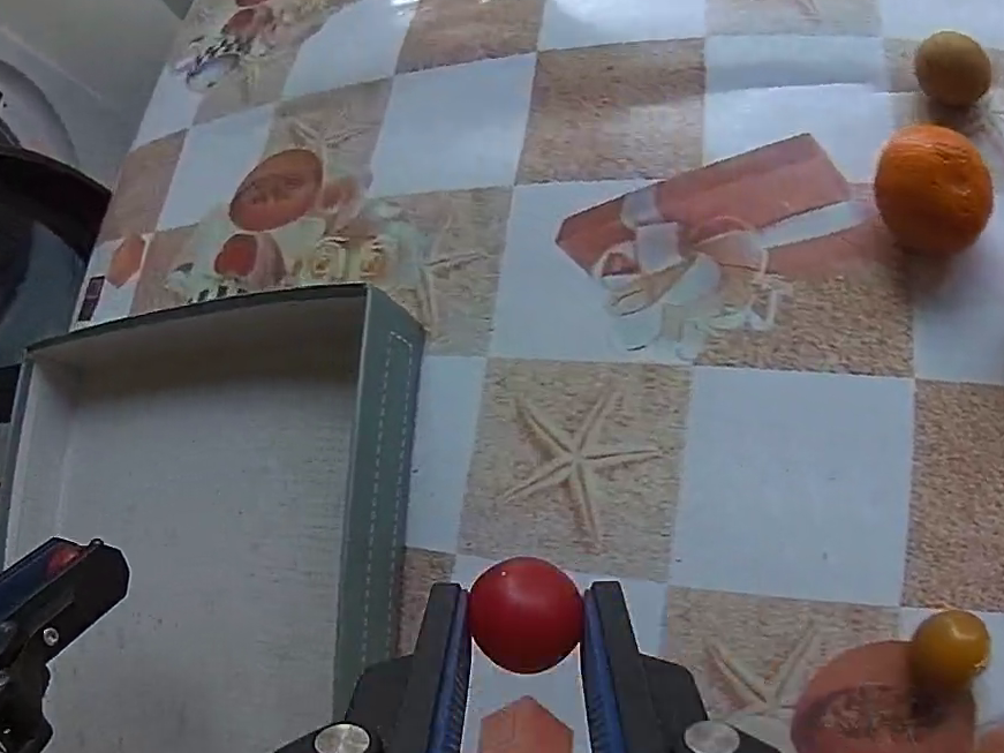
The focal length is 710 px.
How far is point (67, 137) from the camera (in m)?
0.807
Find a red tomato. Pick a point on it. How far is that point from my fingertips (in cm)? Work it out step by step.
Where the fingertips would meet: pixel (526, 624), depth: about 12.9 cm
Red tomato: pixel (522, 607), depth: about 11.1 cm
Ahead = object depth - fingertip depth = 11.1 - 12.9 = -1.8 cm
Right of the fingertips: about -0.1 cm
Down from the fingertips: about -0.8 cm
Total distance = sqrt(ahead^2 + right^2 + down^2) = sqrt((-1.8)^2 + (-0.1)^2 + (-0.8)^2) = 2.0 cm
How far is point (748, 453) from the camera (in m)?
0.190
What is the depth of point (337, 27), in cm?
30.0
